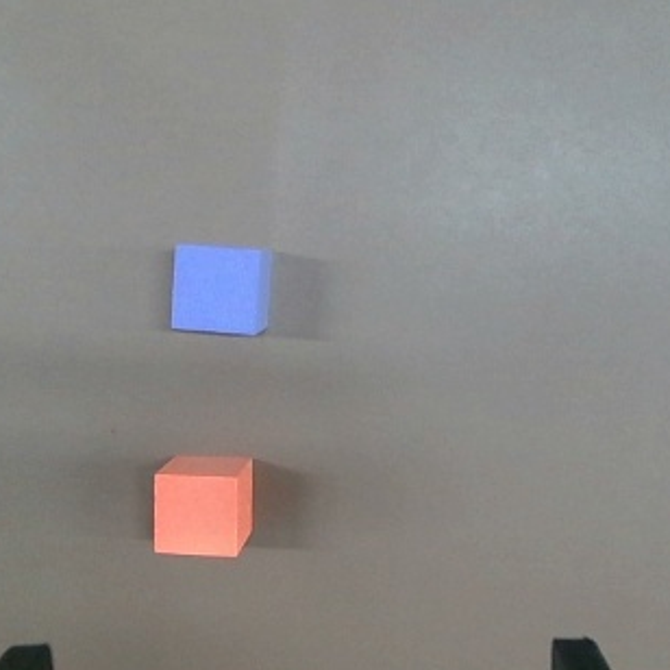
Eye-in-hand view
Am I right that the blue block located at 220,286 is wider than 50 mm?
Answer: Yes
